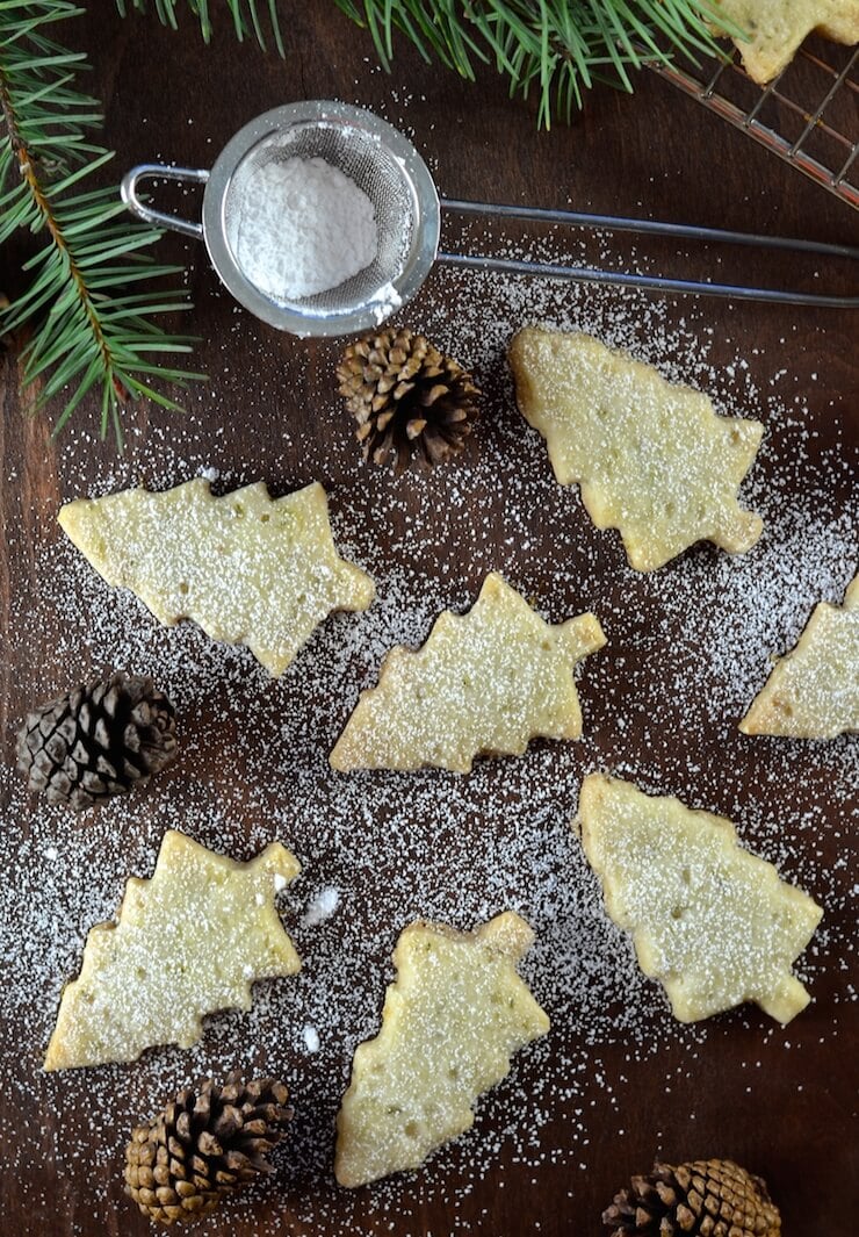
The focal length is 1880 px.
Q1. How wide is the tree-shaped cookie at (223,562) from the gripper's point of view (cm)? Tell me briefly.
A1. 4.7 centimetres, roughly.

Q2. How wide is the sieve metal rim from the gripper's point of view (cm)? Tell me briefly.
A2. 6.9 centimetres, roughly.

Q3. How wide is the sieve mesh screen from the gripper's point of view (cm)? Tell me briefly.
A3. 5.7 centimetres, roughly.

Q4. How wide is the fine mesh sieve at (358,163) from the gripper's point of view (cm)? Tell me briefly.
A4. 6.8 centimetres, roughly.

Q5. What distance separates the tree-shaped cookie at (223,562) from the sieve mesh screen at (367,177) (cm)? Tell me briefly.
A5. approx 12.4 centimetres

